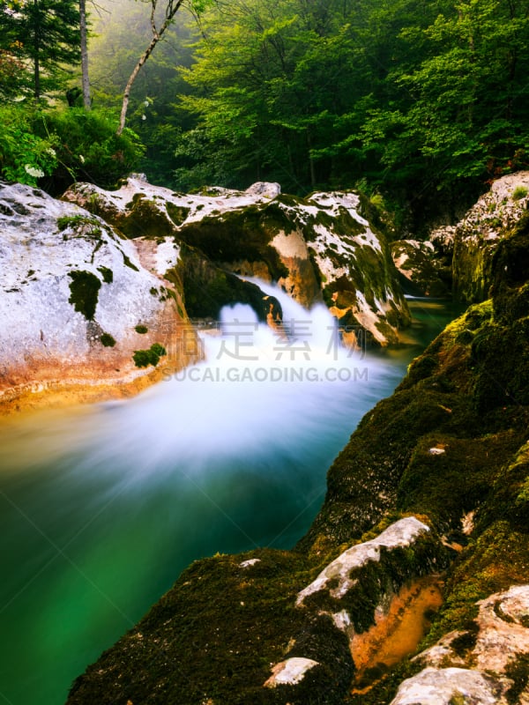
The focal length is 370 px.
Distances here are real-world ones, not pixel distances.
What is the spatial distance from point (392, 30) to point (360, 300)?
673 inches

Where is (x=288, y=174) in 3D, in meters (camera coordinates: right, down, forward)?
(1.36, -9.99, 20.92)

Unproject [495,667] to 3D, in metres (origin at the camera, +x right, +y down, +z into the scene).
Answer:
(0.51, 0.70, 0.83)

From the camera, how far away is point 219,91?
18516 millimetres

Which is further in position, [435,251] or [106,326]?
[435,251]

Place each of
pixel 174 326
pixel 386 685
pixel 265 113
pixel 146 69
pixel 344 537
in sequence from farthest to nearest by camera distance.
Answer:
pixel 146 69, pixel 265 113, pixel 174 326, pixel 344 537, pixel 386 685

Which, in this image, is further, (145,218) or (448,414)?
(145,218)

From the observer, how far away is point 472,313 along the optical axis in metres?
3.59

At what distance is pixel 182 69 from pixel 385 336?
22.7m

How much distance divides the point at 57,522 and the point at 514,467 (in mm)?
3530

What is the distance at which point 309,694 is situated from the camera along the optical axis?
101cm

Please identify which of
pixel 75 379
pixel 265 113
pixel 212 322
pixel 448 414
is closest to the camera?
pixel 448 414

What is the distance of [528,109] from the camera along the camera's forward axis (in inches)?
552

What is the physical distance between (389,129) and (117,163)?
44.0 ft

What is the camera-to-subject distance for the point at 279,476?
13.9 ft

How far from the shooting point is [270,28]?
1706cm

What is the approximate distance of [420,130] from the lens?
15.3 metres

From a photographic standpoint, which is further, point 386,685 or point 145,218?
point 145,218

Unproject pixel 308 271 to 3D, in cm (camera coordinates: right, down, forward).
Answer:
(99, -184, 851)

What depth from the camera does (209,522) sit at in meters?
3.46

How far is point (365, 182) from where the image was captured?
61.0 ft

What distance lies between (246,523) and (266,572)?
186cm

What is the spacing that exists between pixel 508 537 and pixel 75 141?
11559 millimetres
